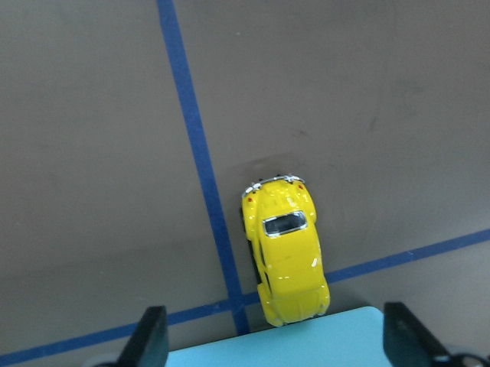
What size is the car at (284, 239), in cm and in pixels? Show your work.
True size ≈ 9.8 cm
Edges: (271, 178), (301, 320)
Size in pixels = sqrt((301 - 271)^2 + (320 - 178)^2) = 145 px
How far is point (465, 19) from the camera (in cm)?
22.3
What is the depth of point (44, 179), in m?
0.219
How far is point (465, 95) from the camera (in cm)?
23.9
